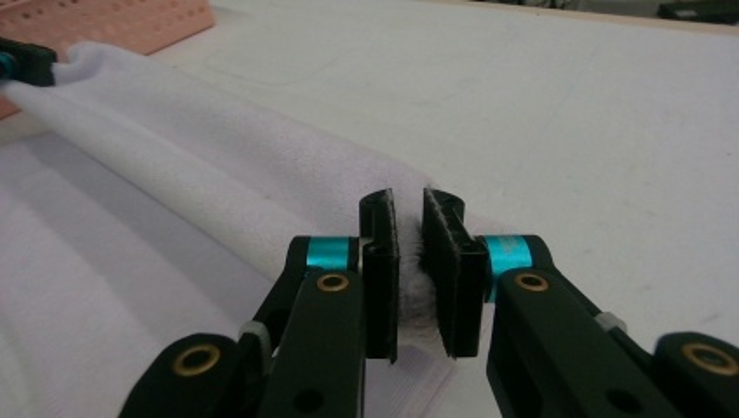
Q1. Give me the range from the camera to the point at column 513, row 218.
1: 14 cm 2: 20 cm
A1. 2

Q2. Give me the range from the camera to the point at column 347, row 58.
1: 36 cm 2: 67 cm 3: 20 cm
A2. 1

Q3. Give me the range from the camera to the point at column 490, row 296.
1: 44 cm 2: 14 cm 3: 25 cm 4: 8 cm
A3. 4

